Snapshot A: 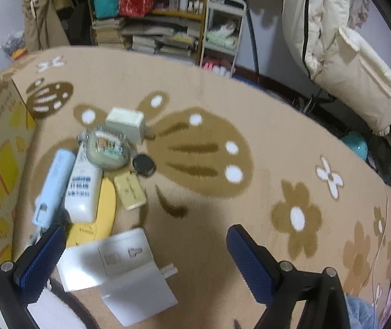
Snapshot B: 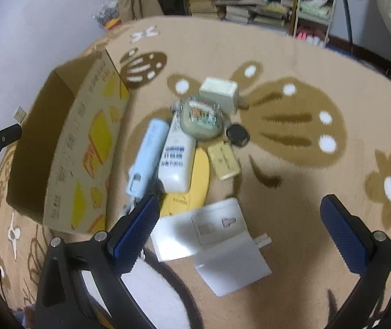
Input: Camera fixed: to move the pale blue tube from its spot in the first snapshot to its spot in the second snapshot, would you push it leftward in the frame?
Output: No
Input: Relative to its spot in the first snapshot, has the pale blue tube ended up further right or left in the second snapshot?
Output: Right
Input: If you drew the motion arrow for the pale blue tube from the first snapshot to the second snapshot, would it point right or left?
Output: Right
